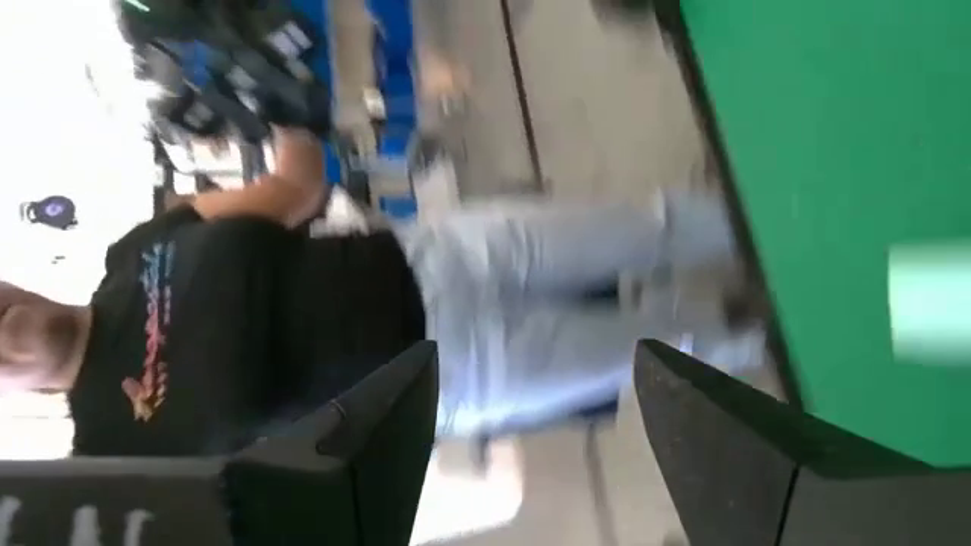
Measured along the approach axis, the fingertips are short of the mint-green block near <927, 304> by 7.8 centimeters.
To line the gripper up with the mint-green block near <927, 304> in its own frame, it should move 16.2 centimeters right and 2.2 centimeters down.
